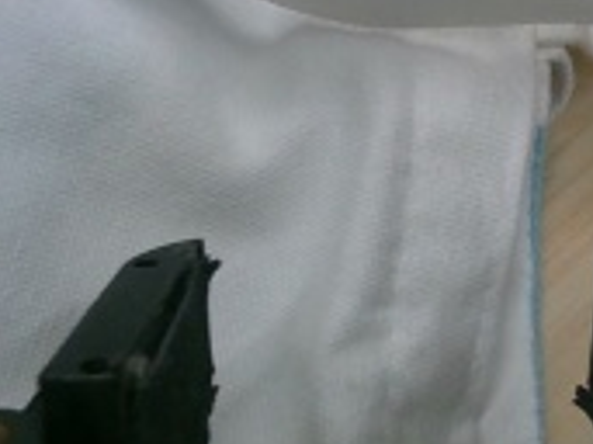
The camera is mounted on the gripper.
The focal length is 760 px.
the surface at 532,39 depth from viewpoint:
16.8 cm
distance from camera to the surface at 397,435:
11.4 cm
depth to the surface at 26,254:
14.2 cm
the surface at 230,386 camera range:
12.0 cm
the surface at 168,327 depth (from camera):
7.8 cm
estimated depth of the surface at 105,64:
15.8 cm
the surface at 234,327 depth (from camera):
12.6 cm
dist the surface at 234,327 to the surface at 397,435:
3.2 cm
